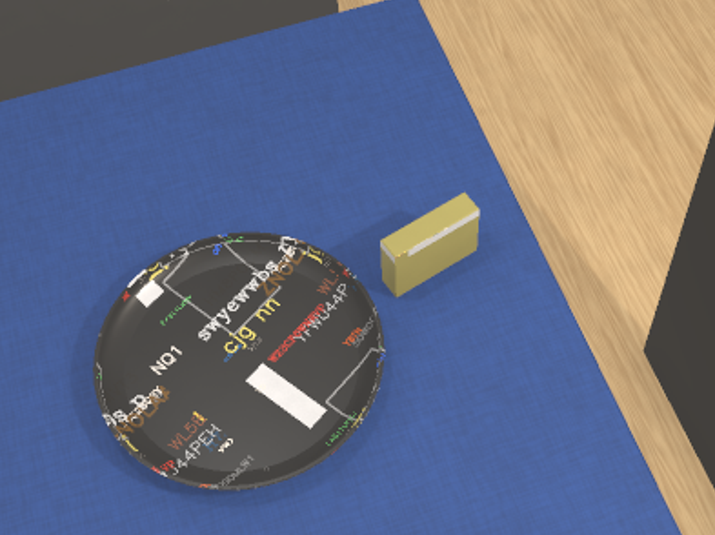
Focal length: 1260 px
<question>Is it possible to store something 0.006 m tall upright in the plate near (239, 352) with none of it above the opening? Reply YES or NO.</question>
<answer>YES</answer>
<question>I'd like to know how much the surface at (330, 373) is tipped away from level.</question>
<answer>0 degrees</answer>
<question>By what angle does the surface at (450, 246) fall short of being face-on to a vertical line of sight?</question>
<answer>90 degrees</answer>
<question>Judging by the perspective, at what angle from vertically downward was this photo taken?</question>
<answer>32 degrees</answer>
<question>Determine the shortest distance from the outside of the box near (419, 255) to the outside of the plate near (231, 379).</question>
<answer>0.016 m</answer>
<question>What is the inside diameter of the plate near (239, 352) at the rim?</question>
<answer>0.165 m</answer>
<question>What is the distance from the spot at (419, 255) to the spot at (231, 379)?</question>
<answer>0.132 m</answer>
